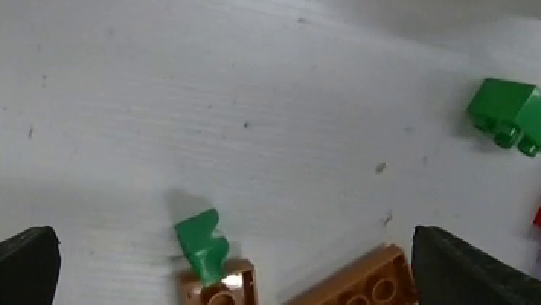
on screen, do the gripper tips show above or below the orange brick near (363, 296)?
above

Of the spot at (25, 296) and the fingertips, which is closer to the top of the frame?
the fingertips

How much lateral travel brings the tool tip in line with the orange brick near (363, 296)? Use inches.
2.2 inches right

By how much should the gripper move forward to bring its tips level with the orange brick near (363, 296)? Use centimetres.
5.0 centimetres

